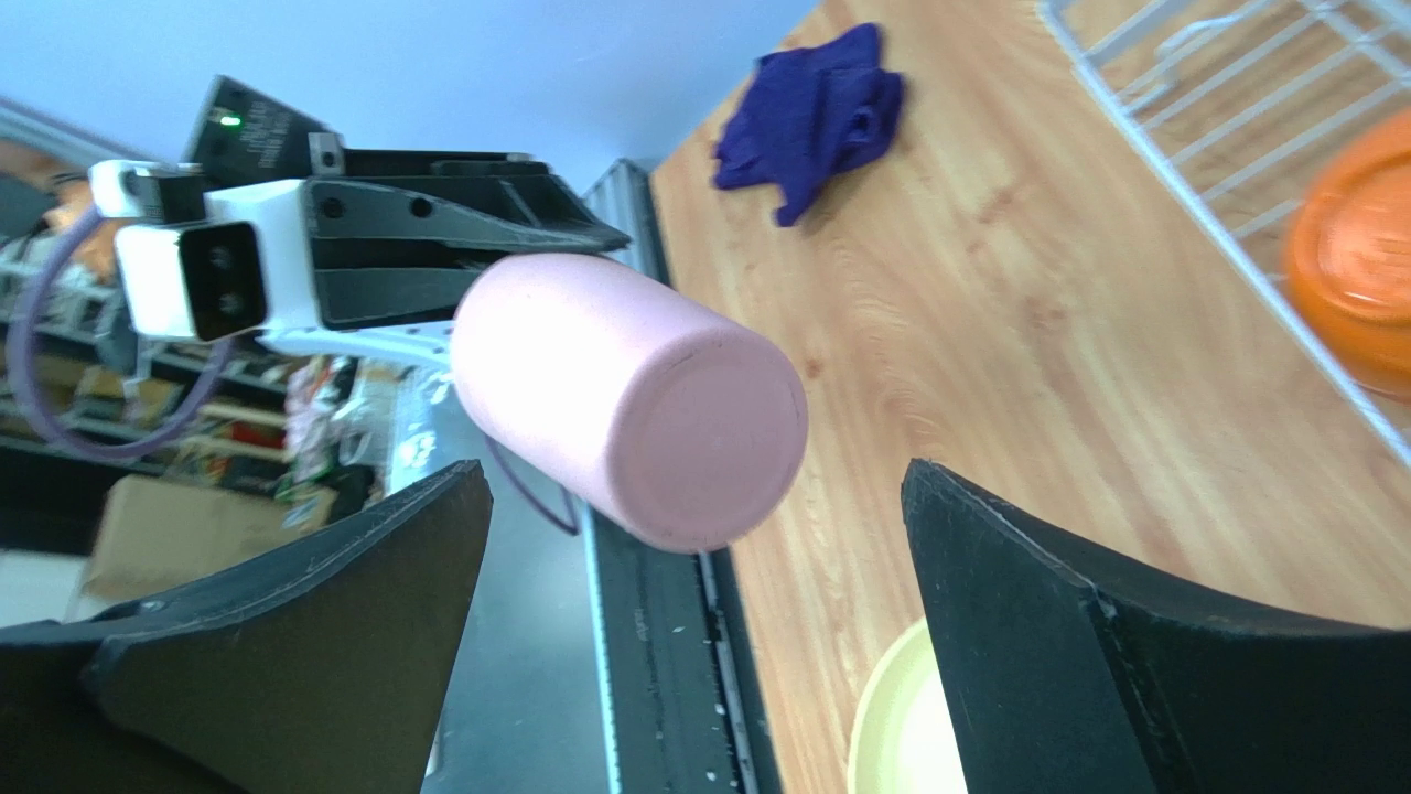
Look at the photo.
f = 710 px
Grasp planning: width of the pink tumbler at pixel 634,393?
Approx. 6.0 centimetres
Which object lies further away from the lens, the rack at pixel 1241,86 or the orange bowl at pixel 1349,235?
The rack
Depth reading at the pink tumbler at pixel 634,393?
Approx. 16.9 centimetres
